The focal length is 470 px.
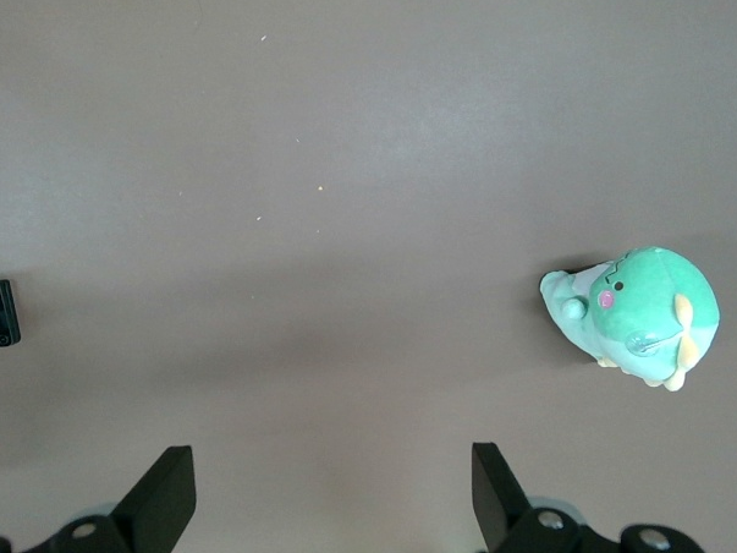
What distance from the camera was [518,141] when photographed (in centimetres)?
54.9

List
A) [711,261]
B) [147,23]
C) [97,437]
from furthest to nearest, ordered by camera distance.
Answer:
[97,437] > [711,261] > [147,23]

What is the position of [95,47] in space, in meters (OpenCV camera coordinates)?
(-0.310, -0.261, 0.533)

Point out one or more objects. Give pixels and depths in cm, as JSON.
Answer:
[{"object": "green plush toy", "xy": [638, 315], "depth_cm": 42.5}]

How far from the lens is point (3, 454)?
63.6cm

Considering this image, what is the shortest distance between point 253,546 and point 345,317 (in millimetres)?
363

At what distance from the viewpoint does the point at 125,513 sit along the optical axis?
112 mm

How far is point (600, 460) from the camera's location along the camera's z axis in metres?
0.63

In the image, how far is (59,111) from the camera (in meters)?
0.55

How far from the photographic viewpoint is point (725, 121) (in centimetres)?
54.1

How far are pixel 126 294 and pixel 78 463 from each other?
25.6 cm

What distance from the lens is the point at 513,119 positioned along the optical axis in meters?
0.54

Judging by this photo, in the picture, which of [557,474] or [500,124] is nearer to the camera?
[500,124]

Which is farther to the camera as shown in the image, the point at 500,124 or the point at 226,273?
the point at 226,273

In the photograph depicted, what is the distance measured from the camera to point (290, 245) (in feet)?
1.89

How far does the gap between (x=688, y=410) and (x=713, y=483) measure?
116 millimetres

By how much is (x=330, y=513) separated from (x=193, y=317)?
0.33 metres

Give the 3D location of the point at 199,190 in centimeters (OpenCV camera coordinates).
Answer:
(-20.2, -10.3, 56.4)
